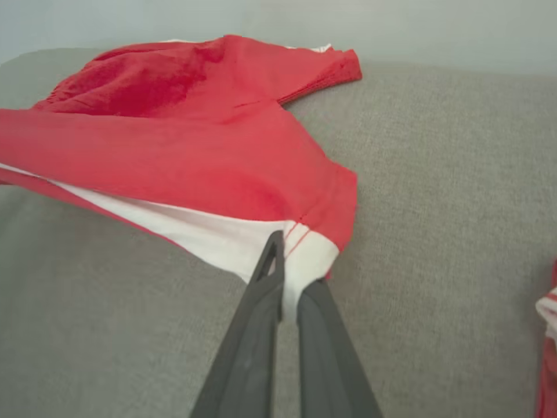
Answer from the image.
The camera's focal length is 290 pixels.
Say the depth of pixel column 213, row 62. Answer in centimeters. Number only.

32.8

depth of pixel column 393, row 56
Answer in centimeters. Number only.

44.3

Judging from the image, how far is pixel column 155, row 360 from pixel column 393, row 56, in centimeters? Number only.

49.9

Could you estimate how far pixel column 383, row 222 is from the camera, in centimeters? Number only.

19.0

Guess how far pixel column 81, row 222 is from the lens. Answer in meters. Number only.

0.253

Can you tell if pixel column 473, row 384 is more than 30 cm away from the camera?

No.

